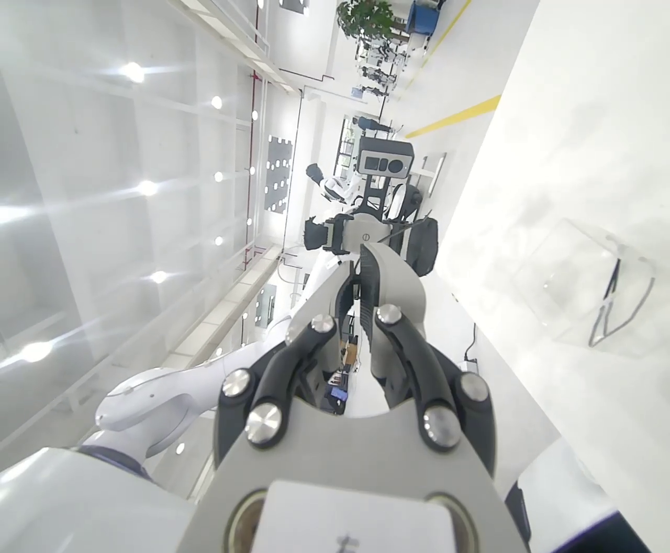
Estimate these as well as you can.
[request] Taking depth into account, what's the distance between the surface at (632, 279) and the surface at (120, 239)?
[reply] 209.8 in.
[request] Which one is more distant from the lens: the surface at (346, 292) or the surface at (632, 279)?
[reply] The surface at (632, 279).
[request] Which sits in front relative to the camera, the surface at (120, 239) or the surface at (461, 15)?
[reply] The surface at (461, 15).
